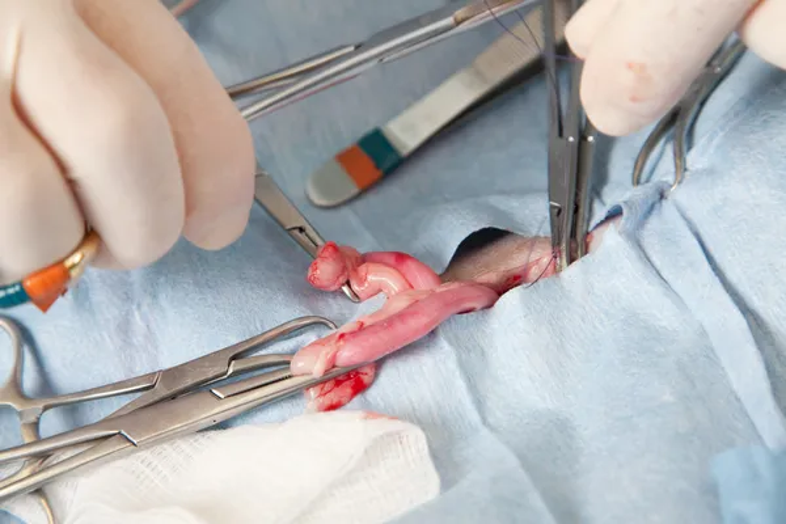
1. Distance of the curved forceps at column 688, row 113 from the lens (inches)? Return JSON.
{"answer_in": 11.5}
